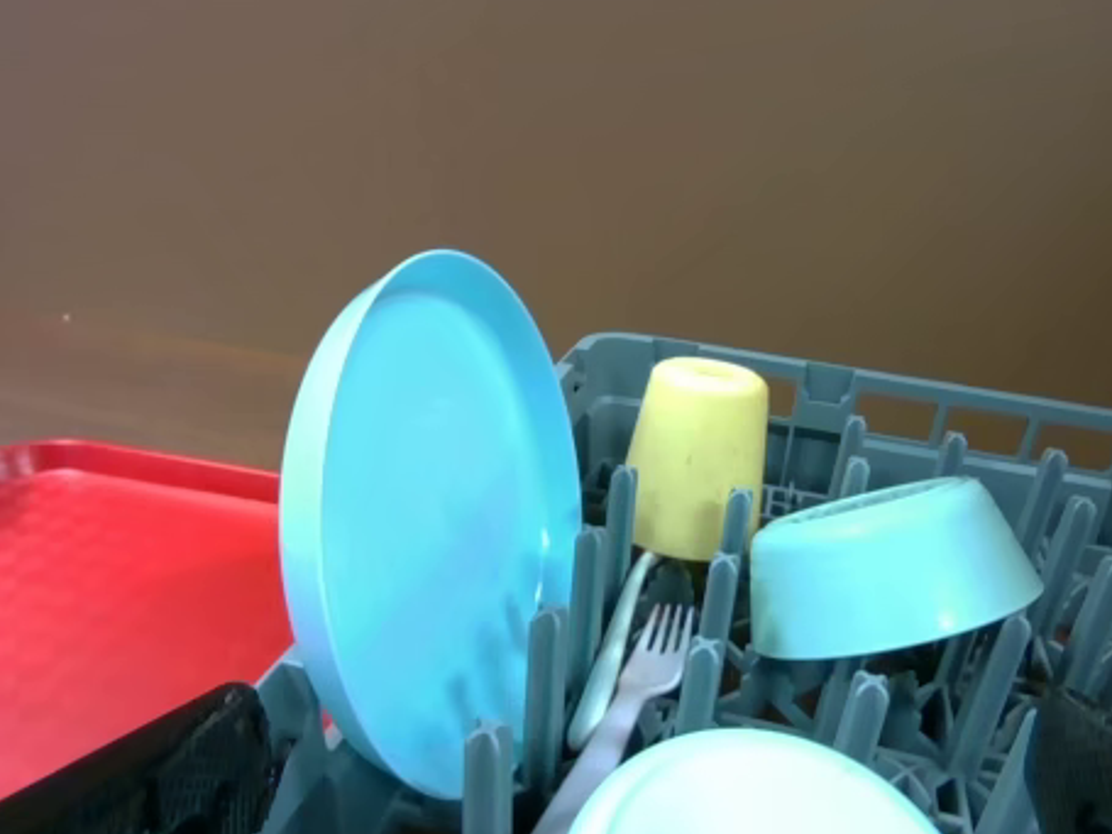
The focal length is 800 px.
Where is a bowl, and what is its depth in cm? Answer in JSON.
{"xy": [890, 568], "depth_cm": 28.0}
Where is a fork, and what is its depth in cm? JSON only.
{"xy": [651, 676], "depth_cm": 31.5}
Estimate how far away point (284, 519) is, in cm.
20.3
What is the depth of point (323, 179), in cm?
61.7
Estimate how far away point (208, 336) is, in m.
0.691
